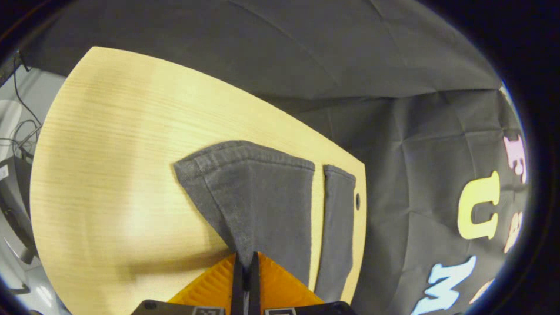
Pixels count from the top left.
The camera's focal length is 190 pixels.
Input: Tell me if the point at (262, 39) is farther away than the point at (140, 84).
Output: yes
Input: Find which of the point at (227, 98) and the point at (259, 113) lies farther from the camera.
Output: the point at (259, 113)
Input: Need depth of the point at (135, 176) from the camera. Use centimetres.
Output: 10.8 centimeters
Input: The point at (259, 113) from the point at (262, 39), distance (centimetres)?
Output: 60.2 centimeters
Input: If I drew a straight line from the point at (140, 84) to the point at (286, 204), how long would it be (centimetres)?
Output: 22.5 centimeters
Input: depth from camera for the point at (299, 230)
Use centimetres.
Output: 24.1 centimeters
